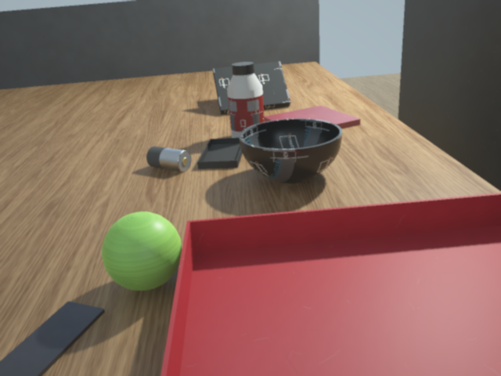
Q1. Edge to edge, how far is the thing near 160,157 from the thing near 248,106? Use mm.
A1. 104 millimeters.

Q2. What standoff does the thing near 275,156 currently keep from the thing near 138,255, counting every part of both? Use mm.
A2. 144 millimeters.

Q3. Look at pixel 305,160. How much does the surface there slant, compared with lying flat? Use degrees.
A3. 79 degrees.

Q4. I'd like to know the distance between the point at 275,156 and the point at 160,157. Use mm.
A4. 166 millimeters.

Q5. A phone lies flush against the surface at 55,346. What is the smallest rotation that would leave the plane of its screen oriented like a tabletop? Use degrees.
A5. 0 degrees.

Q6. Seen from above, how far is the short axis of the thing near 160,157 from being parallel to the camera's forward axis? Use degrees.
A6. 31 degrees.

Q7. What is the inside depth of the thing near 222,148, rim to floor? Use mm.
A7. 8 millimeters.

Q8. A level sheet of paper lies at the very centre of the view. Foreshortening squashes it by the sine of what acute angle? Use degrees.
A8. 24 degrees.

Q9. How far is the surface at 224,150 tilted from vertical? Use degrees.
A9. 90 degrees.

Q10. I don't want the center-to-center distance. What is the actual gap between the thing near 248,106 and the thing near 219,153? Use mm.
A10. 6 millimeters.

